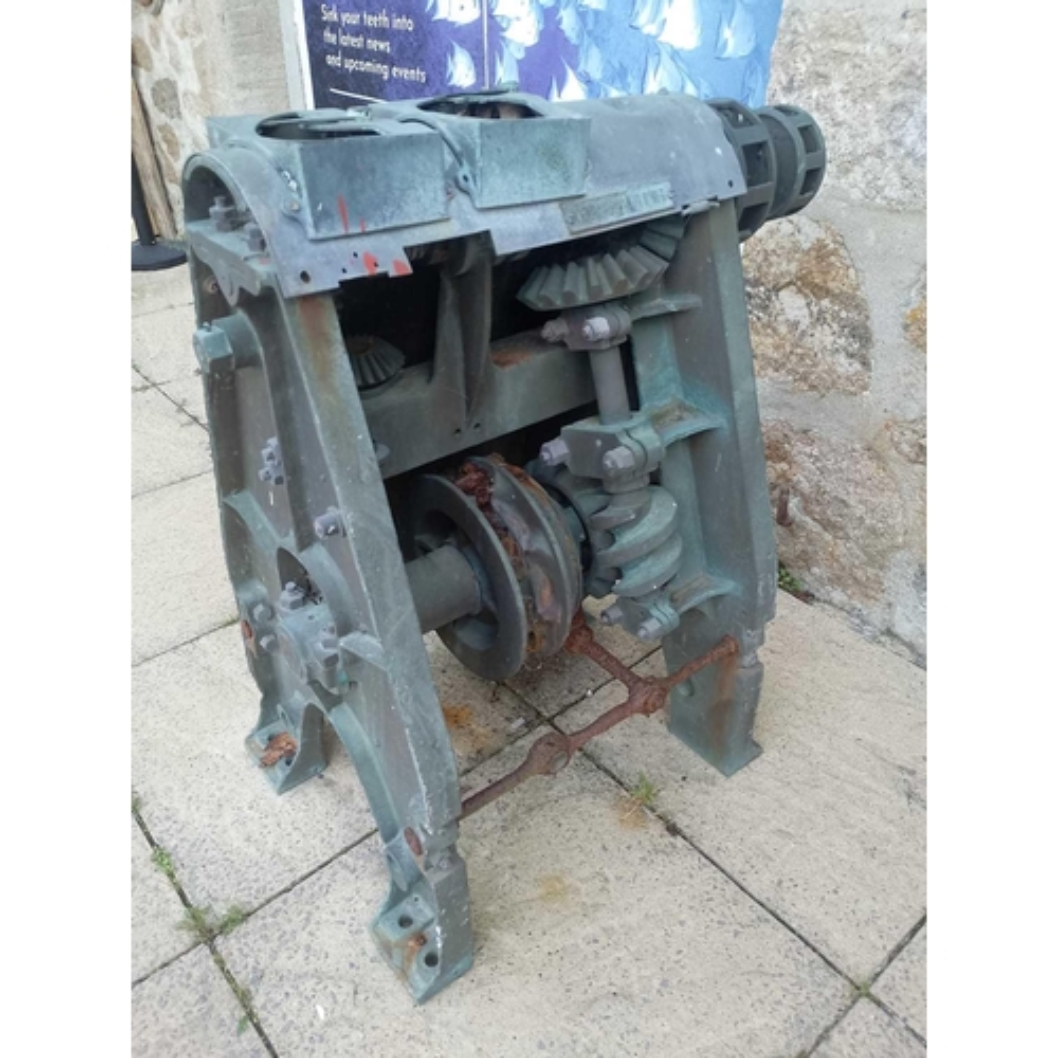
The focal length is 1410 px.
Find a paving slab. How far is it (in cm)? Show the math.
Pixel: (235, 796)
Edges: (138, 792), (527, 728)
Apparent size = √((527 − 138)² + (792 − 728)²) = 394 px
Physical size ≈ 51.6 cm
Depth = focal length × physical size / apparent size = 1410 × 51.6 / 394 = 184.7 cm
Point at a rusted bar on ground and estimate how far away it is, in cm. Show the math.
Pixel: (629, 707)
Edges: (460, 817), (728, 635)
Apparent size = √((728 − 460)² + (817 − 635)²) = 324 px
Physical size ≈ 38.8 cm
Depth = focal length × physical size / apparent size = 1410 × 38.8 / 324 = 168.9 cm
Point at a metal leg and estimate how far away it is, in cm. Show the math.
Pixel: (333, 610)
Edges: (193, 261), (434, 991)
Apparent size = √((434 − 193)² + (991 − 261)²) = 769 px
Physical size ≈ 81.7 cm
Depth = focal length × physical size / apparent size = 1410 × 81.7 / 769 = 149.8 cm
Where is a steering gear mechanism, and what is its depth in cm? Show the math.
Pixel: (483, 428)
Edges: (420, 999), (527, 98)
Apparent size = √((527 − 420)² + (999 − 98)²) = 907 px
Physical size ≈ 100.2 cm
Depth = focal length × physical size / apparent size = 1410 × 100.2 / 907 = 155.8 cm
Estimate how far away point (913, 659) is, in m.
2.01
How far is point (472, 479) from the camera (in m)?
1.67
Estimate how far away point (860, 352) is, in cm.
193.4
